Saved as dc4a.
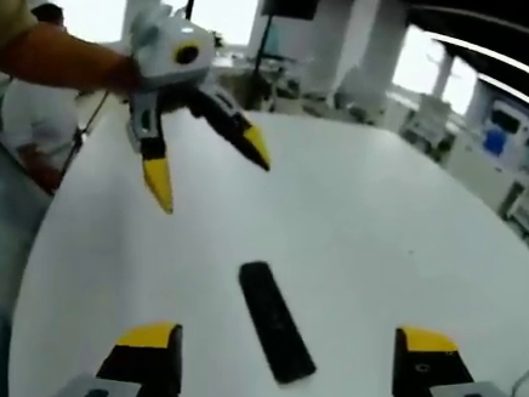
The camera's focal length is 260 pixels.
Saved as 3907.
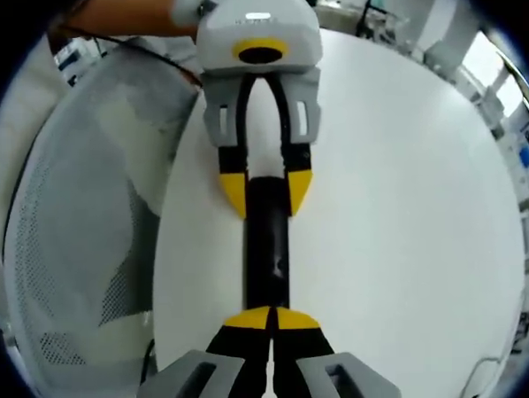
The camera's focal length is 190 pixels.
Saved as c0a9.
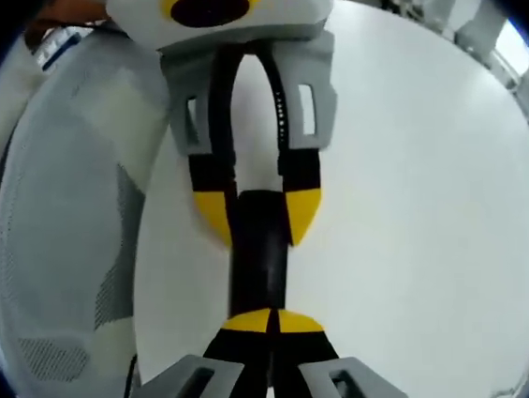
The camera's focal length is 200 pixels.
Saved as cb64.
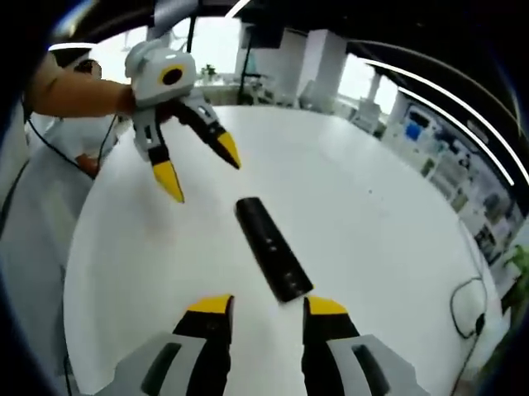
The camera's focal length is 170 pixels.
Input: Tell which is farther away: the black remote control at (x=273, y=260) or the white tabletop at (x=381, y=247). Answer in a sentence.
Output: My answer is the white tabletop.
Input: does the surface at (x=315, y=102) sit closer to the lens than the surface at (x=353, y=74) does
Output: yes
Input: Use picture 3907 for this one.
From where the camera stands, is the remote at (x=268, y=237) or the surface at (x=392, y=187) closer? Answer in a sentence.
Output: The remote at (x=268, y=237) is the nearer one.
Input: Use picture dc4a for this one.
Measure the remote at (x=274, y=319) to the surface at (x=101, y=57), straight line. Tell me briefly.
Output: approx 0.351 m
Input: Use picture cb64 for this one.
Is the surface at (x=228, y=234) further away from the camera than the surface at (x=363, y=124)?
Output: no
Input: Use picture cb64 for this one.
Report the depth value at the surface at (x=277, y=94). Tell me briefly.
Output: 2.043 m or so.
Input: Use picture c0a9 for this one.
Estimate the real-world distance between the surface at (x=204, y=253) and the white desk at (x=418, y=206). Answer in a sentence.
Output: My estimate is 0.190 m.
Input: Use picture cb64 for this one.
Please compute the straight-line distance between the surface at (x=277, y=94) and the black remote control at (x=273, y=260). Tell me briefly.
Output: Roughly 2.505 m in a straight line.
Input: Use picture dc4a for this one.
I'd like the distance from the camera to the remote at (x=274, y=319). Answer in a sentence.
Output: It's roughly 0.250 m from the lens.
